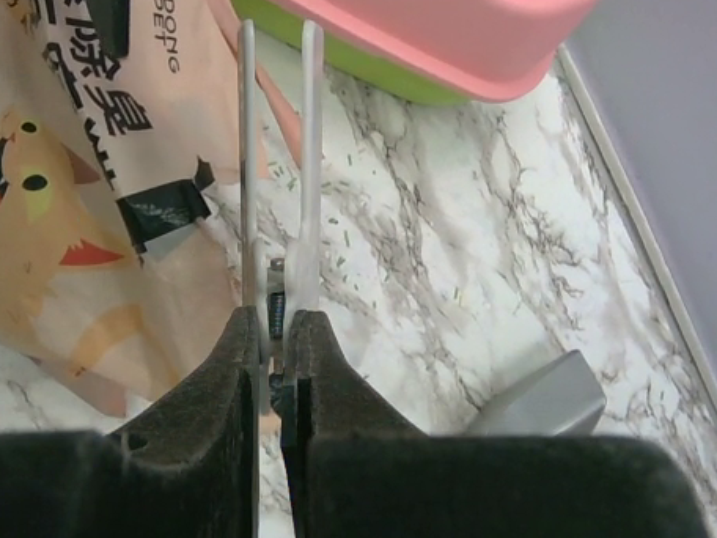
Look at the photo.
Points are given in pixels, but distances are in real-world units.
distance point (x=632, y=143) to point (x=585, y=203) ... 8.4 centimeters
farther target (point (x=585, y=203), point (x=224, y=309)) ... point (x=585, y=203)
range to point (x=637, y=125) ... 58.5 centimeters
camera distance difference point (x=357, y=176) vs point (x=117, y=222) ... 21.3 centimeters
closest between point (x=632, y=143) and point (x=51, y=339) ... point (x=51, y=339)
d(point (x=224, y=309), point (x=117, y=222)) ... 6.2 centimeters
